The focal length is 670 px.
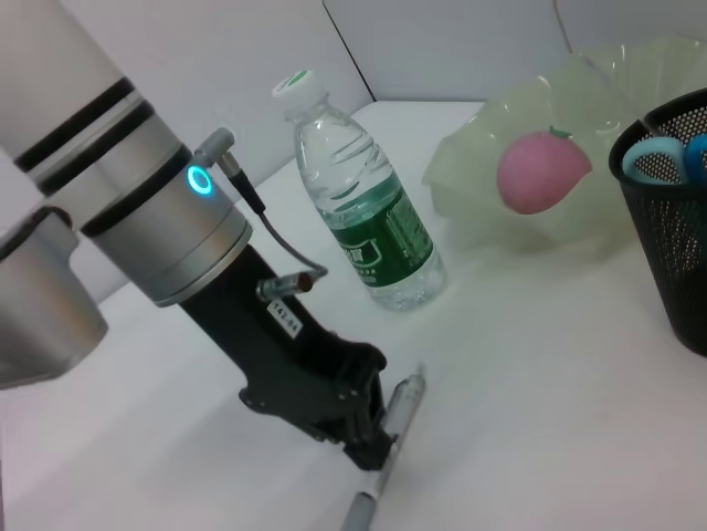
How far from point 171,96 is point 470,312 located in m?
0.538

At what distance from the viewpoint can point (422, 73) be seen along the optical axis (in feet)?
2.656

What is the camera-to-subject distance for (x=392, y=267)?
46.2 centimetres

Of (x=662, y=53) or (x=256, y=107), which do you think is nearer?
(x=662, y=53)

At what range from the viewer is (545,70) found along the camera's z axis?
63.0 cm

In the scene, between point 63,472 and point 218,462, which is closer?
point 218,462

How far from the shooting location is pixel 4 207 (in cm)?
77.1

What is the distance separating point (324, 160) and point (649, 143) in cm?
21.3

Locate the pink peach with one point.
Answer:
(540, 170)

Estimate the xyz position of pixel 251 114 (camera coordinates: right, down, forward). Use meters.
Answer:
(-0.144, -0.200, 0.880)

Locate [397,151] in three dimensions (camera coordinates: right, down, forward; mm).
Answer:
(41, -132, 758)

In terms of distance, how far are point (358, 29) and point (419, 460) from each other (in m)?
0.642

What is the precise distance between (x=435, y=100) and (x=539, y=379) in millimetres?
524

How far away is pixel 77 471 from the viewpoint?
54.4cm

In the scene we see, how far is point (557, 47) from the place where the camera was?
598 millimetres

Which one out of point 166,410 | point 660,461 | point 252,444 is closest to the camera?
point 660,461

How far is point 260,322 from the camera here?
0.309 m

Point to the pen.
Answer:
(404,407)

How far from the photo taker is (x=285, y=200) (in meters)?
0.810
